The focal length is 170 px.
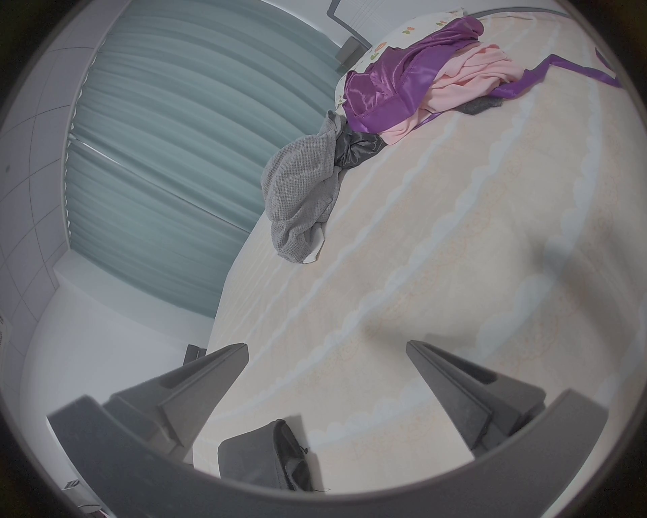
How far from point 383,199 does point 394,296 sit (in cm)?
11.5

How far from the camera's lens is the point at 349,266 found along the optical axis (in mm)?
188

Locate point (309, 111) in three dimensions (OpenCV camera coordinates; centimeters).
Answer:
(-9.9, -111.4, 106.8)

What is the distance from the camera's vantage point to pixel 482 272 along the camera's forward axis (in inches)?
3.28

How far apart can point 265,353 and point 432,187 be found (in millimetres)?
317

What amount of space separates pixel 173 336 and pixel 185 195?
178.1 cm

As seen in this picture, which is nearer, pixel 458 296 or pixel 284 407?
pixel 458 296

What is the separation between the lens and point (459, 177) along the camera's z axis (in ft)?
0.384

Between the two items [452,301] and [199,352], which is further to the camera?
[199,352]

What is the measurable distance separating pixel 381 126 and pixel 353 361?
0.294 metres

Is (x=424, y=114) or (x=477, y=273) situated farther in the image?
(x=424, y=114)

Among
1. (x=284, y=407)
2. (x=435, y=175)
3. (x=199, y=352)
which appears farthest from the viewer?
(x=199, y=352)

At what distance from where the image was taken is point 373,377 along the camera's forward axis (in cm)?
11.1

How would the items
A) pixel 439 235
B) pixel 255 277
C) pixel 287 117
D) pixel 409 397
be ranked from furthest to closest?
pixel 287 117 → pixel 255 277 → pixel 439 235 → pixel 409 397

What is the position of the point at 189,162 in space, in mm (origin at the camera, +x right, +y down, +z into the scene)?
(-1067, -774, 1073)

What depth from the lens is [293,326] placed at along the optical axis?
8.93 inches

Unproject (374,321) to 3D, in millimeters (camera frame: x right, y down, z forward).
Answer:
(42, 50, 134)

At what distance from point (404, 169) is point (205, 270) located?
214.6 cm

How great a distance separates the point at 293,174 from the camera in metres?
0.275

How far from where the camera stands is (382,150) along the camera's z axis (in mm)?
237

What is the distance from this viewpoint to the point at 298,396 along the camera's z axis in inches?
6.28

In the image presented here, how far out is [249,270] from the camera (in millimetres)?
634

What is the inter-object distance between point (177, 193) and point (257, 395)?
66.53 inches
